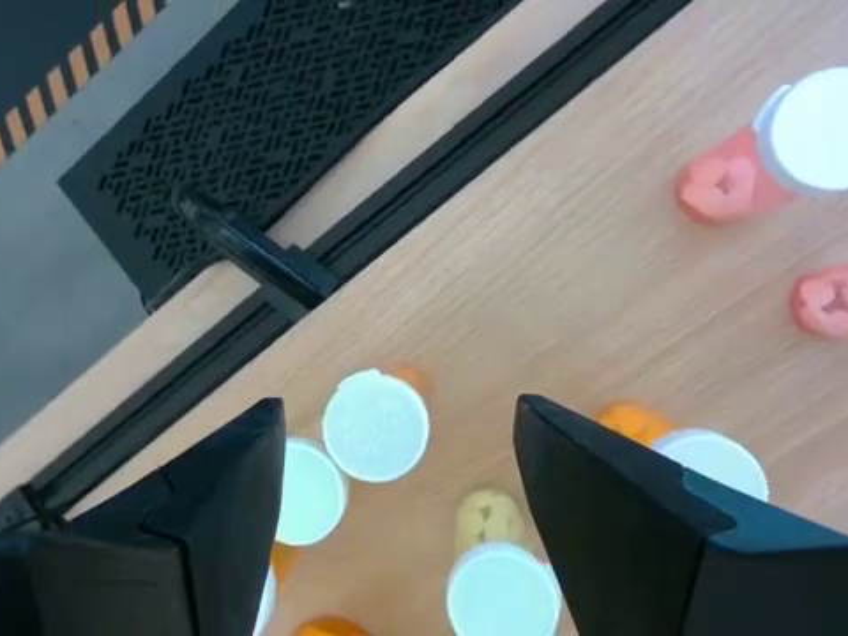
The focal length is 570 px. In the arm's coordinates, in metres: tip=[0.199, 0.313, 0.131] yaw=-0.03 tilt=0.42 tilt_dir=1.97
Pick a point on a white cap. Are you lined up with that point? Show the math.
White cap: pixel (373, 423)
Going straight down, the gripper lands at: (412, 405)
Offset right in the image ≈ -0.010 m
Offset up in the image ≈ -0.004 m
Image right, in the arm's axes = (cos(yaw), sin(yaw)) = (cos(-0.03), sin(-0.03)) = (1.000, -0.030)
Image up, in the arm's axes = (-sin(yaw), cos(yaw)) = (0.030, 1.000)
Move = offset right × image right + offset up × image up = -0.010 × (1.000, -0.030) + (-0.004) × (0.030, 1.000) = (-0.010, -0.004) m
New position = tip + move = (0.199, 0.313) + (-0.010, -0.004) = (0.189, 0.309) m
Distance to move = √((-0.010)² + (-0.004)²) = 0.011 m
Lined up (within 0.02 m)? 0.011 < 0.02, so yes
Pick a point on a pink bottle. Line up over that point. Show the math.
Pink bottle: pixel (822, 142)
Going straight down, the gripper lands at: (412, 405)
Offset right in the image ≈ 0.089 m
Offset up in the image ≈ 0.059 m
Image right, in the arm's axes = (cos(yaw), sin(yaw)) = (cos(-0.03), sin(-0.03)) = (1.000, -0.030)
Image up, in the arm's axes = (-sin(yaw), cos(yaw)) = (0.030, 1.000)
Move = offset right × image right + offset up × image up = 0.089 × (1.000, -0.030) + 0.059 × (0.030, 1.000) = (0.091, 0.056) m
New position = tip + move = (0.199, 0.313) + (0.091, 0.056) = (0.290, 0.369) m
Distance to move = √(0.091² + 0.056²) = 0.107 m
Lined up to begin with (within 0.02 m)? 0.107 ≥ 0.02, so no
